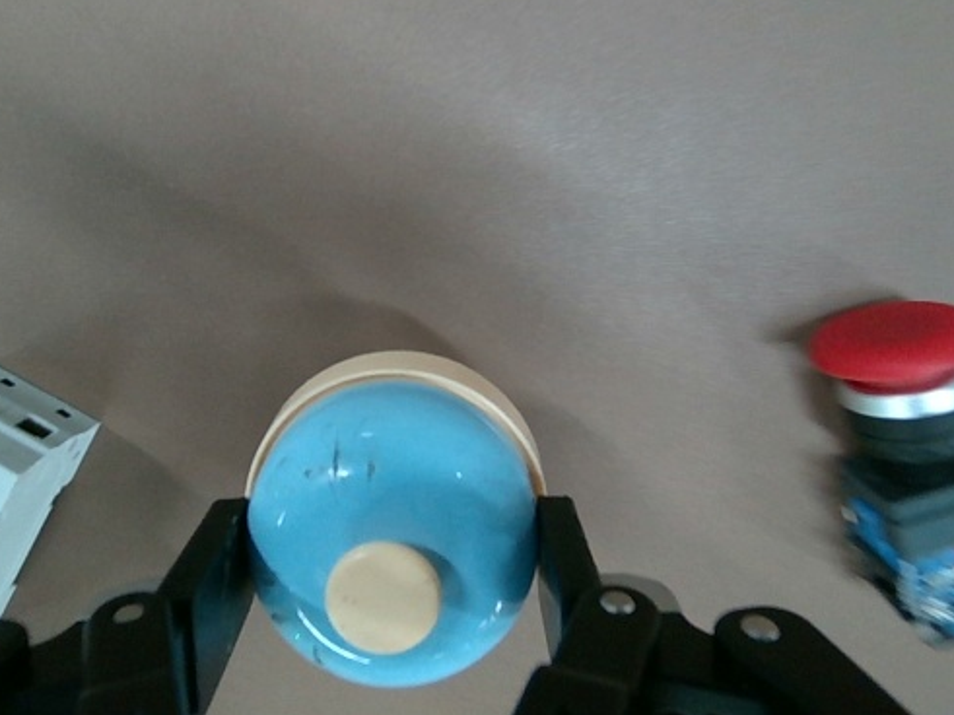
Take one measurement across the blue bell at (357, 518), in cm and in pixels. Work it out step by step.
Actual size ~ 5.4 cm
Opposite edges: (247, 518), (535, 518)
Size in pixels = 535 - 247 = 288 px
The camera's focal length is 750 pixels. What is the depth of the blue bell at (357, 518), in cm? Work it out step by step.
Distance = focal length * actual size / size in pixels = 750 * 5.4 / 288 = 14.1 cm
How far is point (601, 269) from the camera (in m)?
0.198
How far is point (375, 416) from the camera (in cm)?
14.0
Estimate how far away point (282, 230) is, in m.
0.200
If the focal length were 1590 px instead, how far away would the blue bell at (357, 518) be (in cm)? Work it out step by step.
Distance = focal length * actual size / size in pixels = 1590 * 5.4 / 288 = 29.8 cm
